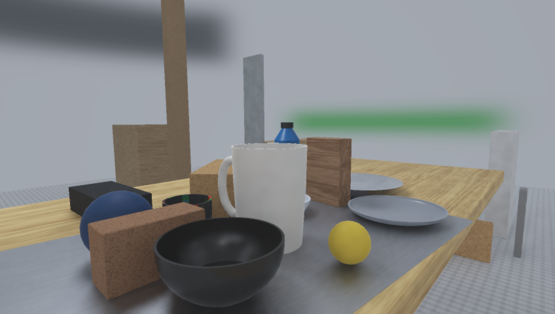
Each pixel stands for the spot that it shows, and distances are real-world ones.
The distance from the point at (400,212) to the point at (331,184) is 107 millimeters.
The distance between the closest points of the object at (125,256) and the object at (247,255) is 4 millimeters.
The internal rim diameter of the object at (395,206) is 127 millimeters.
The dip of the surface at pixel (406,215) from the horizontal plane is 0°.
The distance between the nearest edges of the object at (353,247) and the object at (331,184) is 161 millimeters.
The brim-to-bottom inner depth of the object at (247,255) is 36 millimeters.
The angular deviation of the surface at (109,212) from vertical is 39°.
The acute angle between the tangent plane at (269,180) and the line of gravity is 2°.
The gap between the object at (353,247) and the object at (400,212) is 87 millimeters.
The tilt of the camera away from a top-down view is 83°.
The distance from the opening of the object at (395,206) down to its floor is 10 millimeters.
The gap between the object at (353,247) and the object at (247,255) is 54 millimeters.
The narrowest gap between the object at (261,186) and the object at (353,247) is 35 millimeters.
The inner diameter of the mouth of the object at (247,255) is 95 millimeters.
